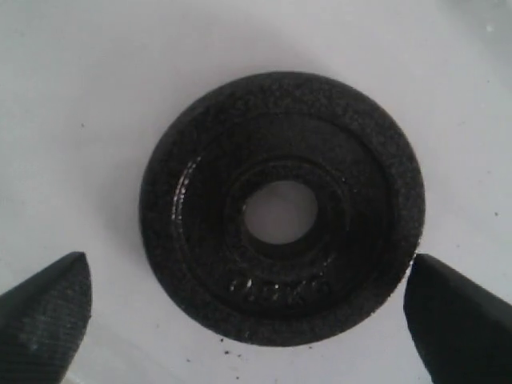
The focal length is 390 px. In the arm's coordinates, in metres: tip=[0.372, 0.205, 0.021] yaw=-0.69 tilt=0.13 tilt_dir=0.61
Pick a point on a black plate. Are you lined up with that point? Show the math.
Black plate: pixel (199, 208)
Where the gripper would land: (252, 274)
Offset right in the image ≈ -0.016 m
Offset up in the image ≈ 0.021 m
Image right, in the arm's axes = (cos(yaw), sin(yaw)) = (cos(-0.69), sin(-0.69)) = (0.771, -0.637)
Image up, in the arm's axes = (-sin(yaw), cos(yaw)) = (0.637, 0.771)
Move = offset right * image right + offset up * image up = -0.016 * (0.771, -0.637) + 0.021 * (0.637, 0.771) = (0.001, 0.026) m
Target = tip + move = (0.372, 0.205) + (0.001, 0.026) = (0.373, 0.231) m
Length of the move = sqrt(0.001^2 + 0.026^2) = 0.026 m
Lined up (within 0.02 m)? 0.026 >= 0.02, so no
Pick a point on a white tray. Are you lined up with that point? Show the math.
White tray: pixel (80, 81)
Where the gripper would land: (252, 274)
Offset right in the image ≈ -0.053 m
Offset up in the image ≈ 0.058 m
Image right, in the arm's axes = (cos(yaw), sin(yaw)) = (cos(-0.69), sin(-0.69)) = (0.771, -0.637)
Image up, in the arm's axes = (-sin(yaw), cos(yaw)) = (0.637, 0.771)
Move = offset right * image right + offset up * image up = -0.053 * (0.771, -0.637) + 0.058 * (0.637, 0.771) = (-0.004, 0.078) m
Target = tip + move = (0.372, 0.205) + (-0.004, 0.078) = (0.368, 0.283) m
Length of the move = sqrt((-0.004)^2 + 0.078^2) = 0.078 m
Lined up (within 0.02 m)? 0.078 >= 0.02, so no
